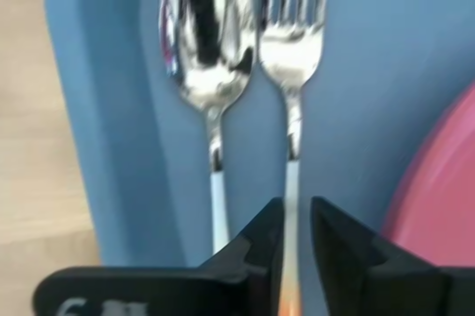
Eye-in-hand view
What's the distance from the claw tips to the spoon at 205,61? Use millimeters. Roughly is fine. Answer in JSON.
{"result_mm": 64}
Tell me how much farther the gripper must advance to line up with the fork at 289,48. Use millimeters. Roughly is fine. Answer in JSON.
{"result_mm": 19}
